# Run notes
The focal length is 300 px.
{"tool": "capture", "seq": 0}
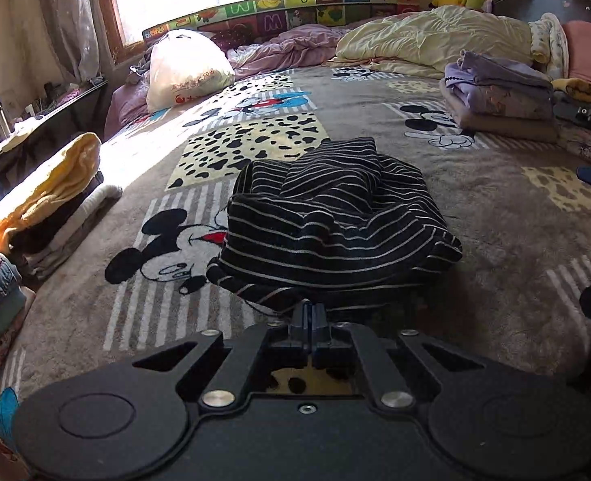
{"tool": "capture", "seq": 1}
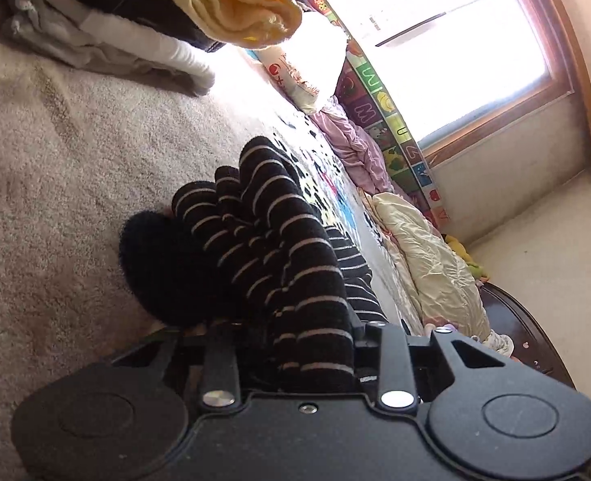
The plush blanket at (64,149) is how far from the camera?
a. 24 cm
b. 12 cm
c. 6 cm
b. 12 cm
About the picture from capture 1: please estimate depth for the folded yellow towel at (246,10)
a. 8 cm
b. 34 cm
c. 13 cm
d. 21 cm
d. 21 cm
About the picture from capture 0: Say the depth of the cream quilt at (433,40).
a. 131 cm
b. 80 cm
b. 80 cm
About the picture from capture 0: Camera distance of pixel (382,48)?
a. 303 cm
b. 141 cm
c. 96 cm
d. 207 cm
c. 96 cm
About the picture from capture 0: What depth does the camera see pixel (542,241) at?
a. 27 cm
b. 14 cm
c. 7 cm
a. 27 cm
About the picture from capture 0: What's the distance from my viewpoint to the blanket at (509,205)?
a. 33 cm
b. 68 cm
a. 33 cm
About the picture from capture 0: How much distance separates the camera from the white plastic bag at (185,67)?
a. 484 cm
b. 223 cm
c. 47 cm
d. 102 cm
d. 102 cm
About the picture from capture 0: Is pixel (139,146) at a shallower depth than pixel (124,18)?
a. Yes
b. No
a. Yes
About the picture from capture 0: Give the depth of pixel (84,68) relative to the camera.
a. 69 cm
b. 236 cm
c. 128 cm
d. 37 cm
c. 128 cm
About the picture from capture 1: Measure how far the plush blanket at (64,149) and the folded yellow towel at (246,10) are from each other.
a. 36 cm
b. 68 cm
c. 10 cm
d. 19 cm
d. 19 cm
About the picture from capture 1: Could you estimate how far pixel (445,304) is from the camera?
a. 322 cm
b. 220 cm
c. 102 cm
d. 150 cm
c. 102 cm
